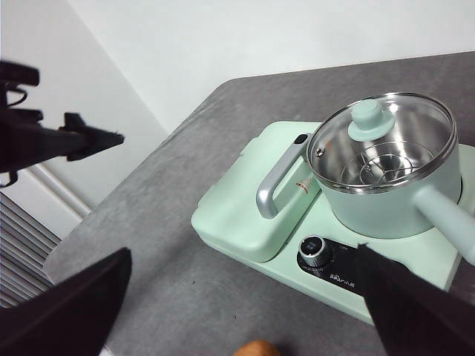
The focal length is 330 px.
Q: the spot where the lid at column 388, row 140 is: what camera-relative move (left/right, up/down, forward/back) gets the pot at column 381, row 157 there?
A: Right: 0.006 m, then up: 0.018 m, then back: 0.002 m
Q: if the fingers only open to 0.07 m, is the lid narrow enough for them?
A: No
